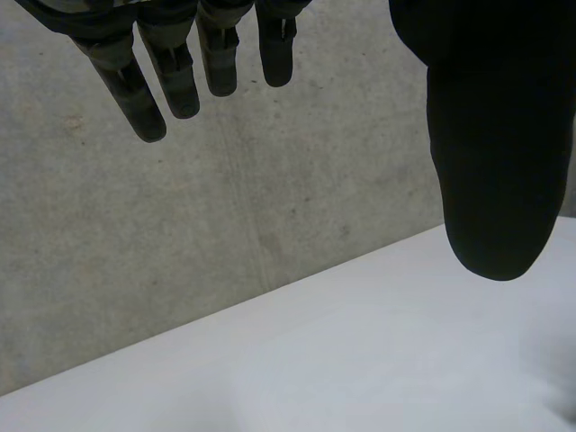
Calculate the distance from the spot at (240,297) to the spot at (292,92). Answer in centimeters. Approx. 43.9 cm.
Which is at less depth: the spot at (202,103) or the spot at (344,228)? The spot at (202,103).
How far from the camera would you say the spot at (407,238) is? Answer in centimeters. Approx. 88.4 cm.
